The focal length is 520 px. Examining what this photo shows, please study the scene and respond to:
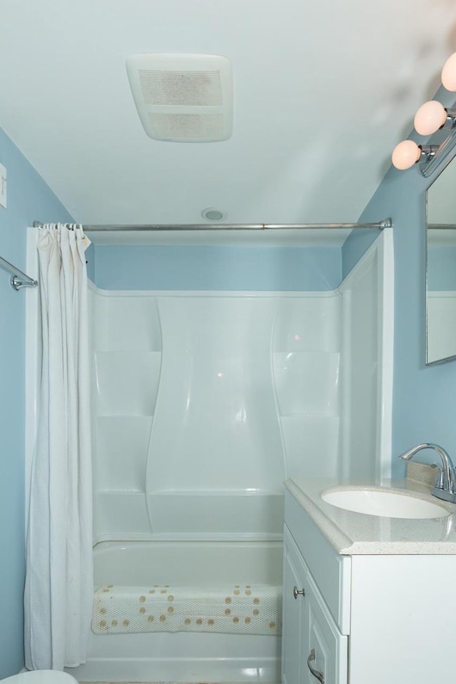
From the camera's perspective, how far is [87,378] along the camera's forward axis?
2.25 metres

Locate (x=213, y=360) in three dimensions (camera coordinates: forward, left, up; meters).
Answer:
(3.29, 0.09, -0.12)

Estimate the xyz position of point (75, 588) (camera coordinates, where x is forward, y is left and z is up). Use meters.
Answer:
(2.08, 0.63, -1.02)

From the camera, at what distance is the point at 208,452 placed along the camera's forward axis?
10.6 ft

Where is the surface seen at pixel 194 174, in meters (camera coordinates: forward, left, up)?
(2.35, 0.15, 0.75)

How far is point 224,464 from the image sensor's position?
127 inches

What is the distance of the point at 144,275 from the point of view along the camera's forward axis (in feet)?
11.1

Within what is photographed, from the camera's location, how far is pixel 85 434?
2.21 m

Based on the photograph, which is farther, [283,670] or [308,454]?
[308,454]

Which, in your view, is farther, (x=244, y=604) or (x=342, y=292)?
(x=342, y=292)

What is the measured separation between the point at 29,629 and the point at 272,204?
225cm

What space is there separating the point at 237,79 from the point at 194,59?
17cm

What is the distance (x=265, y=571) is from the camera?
2943mm

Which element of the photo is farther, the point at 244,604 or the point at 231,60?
the point at 244,604

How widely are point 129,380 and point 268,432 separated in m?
0.94

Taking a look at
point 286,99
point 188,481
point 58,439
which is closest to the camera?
point 286,99

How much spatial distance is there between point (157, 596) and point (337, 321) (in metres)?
1.97

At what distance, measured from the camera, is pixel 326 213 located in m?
2.85

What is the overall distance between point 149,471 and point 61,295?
4.51ft

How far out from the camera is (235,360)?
3.29 meters

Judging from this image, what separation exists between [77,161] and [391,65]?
1.30 m

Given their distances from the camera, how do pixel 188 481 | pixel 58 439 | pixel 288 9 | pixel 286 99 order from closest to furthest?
pixel 288 9 < pixel 286 99 < pixel 58 439 < pixel 188 481

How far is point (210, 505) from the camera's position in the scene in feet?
10.3
